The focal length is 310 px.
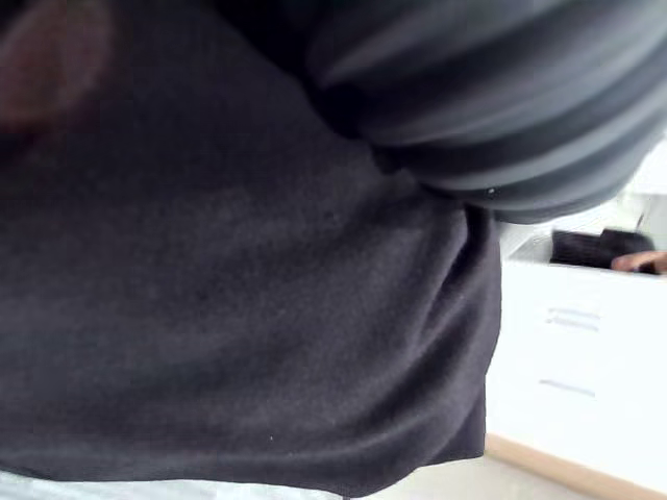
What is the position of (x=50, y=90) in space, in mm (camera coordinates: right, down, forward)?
(-40, -23, 43)

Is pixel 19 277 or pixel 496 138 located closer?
pixel 19 277

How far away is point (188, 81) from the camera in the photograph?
4.8 centimetres

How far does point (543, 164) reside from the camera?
64mm

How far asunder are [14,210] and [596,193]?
0.11 meters

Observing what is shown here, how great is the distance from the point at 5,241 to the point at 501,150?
8.1 cm

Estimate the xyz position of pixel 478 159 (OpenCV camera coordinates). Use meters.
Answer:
(0.027, -0.020, 0.062)

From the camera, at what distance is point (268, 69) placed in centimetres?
5.1

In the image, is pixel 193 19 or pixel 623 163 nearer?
pixel 193 19

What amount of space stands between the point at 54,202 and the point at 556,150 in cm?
8.3

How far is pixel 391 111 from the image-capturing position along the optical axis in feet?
0.17

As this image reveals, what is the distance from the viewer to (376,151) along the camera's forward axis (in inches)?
2.33

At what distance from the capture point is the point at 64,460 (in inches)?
2.27

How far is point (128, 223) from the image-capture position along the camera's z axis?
0.05 meters

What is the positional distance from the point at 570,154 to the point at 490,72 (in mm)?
26

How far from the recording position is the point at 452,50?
0.05 meters
